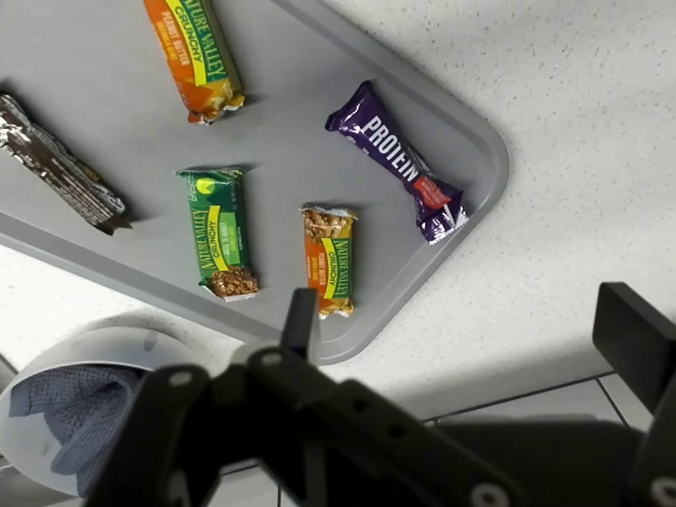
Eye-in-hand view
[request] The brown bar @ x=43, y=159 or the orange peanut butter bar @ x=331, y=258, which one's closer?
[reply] brown bar
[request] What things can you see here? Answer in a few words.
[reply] Wrapped snack bars, a tray, a bowl and a cloth.
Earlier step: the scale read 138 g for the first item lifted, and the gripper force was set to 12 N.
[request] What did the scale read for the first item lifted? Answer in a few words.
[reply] 138 g
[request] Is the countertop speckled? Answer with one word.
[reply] Yes
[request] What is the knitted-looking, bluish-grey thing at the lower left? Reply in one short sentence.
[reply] It is a folded or crumpled cloth.
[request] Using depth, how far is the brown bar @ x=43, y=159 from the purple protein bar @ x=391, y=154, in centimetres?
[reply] 25.9
